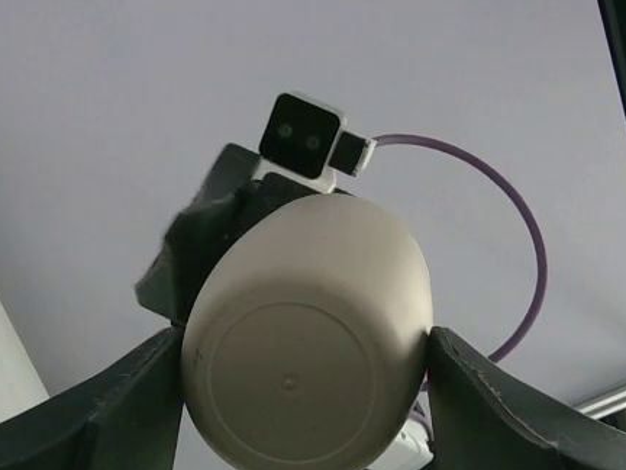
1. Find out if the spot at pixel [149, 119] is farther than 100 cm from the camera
no
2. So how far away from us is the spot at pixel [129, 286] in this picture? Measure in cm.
80.1 cm, roughly.
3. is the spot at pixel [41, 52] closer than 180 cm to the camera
yes
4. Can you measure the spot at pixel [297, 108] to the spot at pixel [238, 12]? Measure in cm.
My estimate is 48.9 cm.
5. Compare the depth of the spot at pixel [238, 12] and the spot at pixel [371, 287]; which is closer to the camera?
The spot at pixel [371, 287] is the nearer one.
